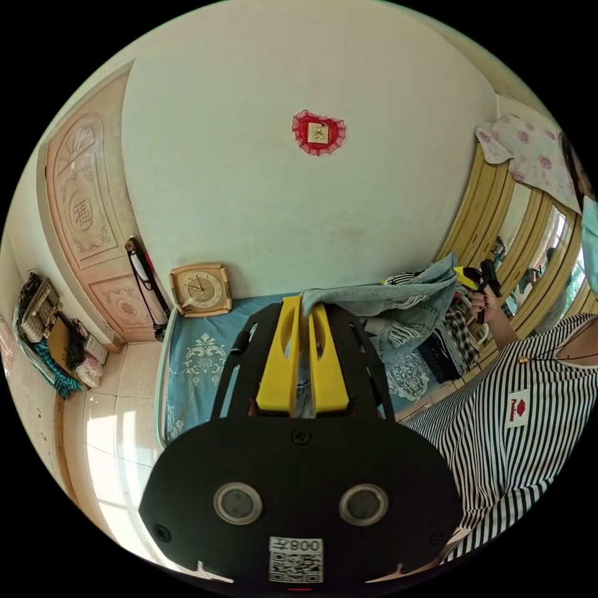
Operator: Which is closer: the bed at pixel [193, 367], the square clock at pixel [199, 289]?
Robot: It looks like the bed is nearer.
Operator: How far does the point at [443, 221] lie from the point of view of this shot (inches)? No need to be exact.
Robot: Its depth is about 56 in.
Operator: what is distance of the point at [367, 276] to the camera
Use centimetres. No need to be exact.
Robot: 168 cm from the camera.
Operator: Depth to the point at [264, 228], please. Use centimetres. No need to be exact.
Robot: Roughly 110 cm.
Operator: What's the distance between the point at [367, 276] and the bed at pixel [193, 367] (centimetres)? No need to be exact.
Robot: approx 168 cm
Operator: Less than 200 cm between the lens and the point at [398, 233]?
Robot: yes
